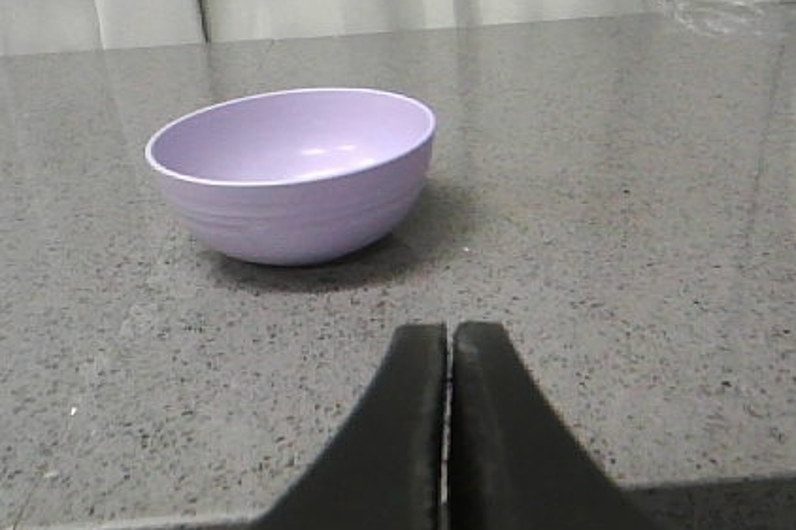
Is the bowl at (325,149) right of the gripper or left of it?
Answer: left
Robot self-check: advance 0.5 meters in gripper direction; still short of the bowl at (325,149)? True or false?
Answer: false
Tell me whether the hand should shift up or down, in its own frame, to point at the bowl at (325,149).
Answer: down
